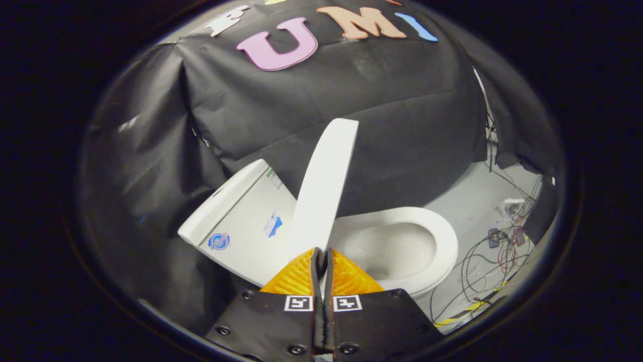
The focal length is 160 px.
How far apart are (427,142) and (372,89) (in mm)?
323

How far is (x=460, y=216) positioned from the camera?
629 mm

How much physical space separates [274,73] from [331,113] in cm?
24.7

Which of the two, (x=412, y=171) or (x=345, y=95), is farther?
(x=412, y=171)

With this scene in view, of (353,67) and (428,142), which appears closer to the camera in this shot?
(353,67)

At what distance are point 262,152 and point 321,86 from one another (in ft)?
1.03

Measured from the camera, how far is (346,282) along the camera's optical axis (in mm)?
85

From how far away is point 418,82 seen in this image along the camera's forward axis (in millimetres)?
402

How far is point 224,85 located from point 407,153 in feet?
2.40

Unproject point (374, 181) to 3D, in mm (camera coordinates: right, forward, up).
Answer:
(193, 621, 29)

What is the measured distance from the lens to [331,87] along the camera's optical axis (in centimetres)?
42.0

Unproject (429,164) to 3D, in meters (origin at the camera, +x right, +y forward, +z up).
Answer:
(0.452, 0.606, 0.117)

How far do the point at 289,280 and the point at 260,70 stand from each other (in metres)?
0.60

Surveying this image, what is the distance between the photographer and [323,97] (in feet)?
1.43

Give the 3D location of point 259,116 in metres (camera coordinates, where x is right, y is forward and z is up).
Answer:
(-0.212, 0.453, 0.260)

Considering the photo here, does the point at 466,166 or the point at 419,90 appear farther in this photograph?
the point at 466,166

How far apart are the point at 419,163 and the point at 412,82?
0.37 meters

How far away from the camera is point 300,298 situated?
0.207 feet

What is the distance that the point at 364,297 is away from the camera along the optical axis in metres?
0.06

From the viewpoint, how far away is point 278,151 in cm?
52.3

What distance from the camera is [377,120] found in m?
0.49
